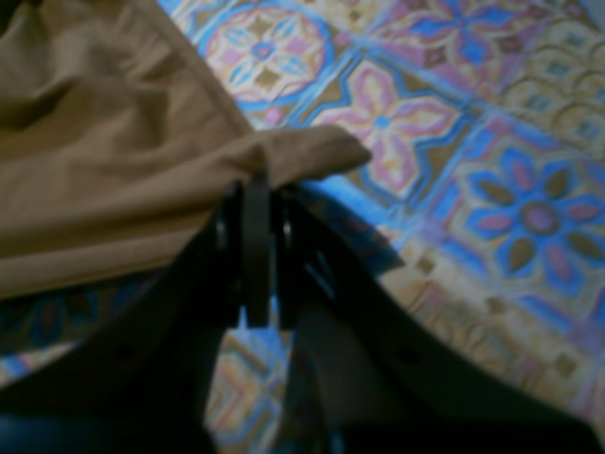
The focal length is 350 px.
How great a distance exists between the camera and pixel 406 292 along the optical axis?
16.4 cm

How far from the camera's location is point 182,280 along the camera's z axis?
7.2 centimetres

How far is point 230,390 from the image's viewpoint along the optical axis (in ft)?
0.494

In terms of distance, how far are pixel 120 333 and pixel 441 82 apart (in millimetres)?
206

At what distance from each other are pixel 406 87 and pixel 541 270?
11.4 cm

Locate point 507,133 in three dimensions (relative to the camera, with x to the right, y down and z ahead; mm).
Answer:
(105, -48, 192)

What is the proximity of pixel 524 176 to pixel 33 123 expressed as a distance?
25.3 centimetres

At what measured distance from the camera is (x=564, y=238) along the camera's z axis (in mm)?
175

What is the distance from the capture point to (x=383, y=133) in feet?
0.626

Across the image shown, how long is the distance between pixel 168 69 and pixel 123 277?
112 mm

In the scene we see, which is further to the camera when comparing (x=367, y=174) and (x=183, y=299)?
(x=367, y=174)

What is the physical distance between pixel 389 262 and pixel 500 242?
2.09 inches

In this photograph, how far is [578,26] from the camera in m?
0.216

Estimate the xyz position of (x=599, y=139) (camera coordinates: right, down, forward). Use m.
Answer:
(0.150, -0.044, 0.192)

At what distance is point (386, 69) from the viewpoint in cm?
20.5

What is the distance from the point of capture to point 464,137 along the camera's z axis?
191 millimetres

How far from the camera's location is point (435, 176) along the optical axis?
0.601ft

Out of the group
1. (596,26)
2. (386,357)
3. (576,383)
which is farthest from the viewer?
(596,26)

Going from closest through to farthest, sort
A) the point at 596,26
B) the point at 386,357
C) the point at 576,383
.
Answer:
the point at 386,357
the point at 576,383
the point at 596,26

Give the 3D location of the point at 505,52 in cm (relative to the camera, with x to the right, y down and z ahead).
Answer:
(11.4, -10.0, 20.9)

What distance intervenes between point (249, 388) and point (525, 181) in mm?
166
